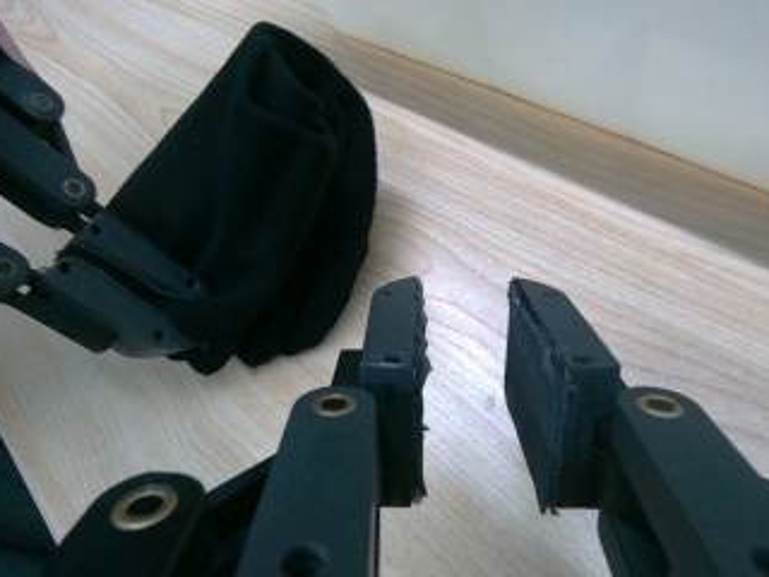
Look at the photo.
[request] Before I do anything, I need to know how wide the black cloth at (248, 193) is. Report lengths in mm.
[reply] 81 millimeters
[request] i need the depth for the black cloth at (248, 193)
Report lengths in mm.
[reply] 139 millimeters
